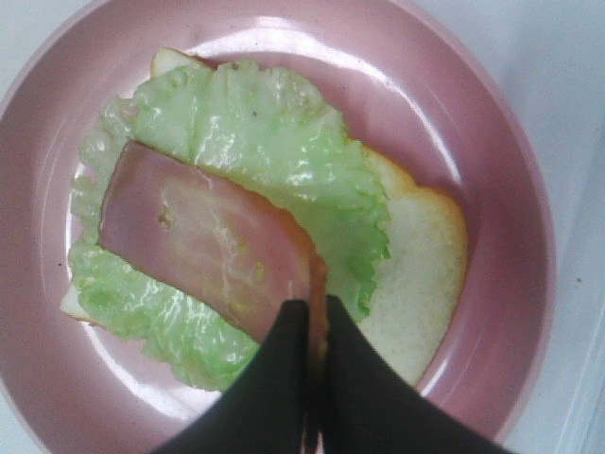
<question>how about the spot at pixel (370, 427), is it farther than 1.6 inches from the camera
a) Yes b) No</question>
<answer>a)</answer>
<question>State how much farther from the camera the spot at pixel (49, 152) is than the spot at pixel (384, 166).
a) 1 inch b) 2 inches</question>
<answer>a)</answer>
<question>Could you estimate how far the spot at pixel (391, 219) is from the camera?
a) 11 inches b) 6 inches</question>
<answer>b)</answer>
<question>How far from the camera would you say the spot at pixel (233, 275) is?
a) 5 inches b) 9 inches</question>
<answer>a)</answer>
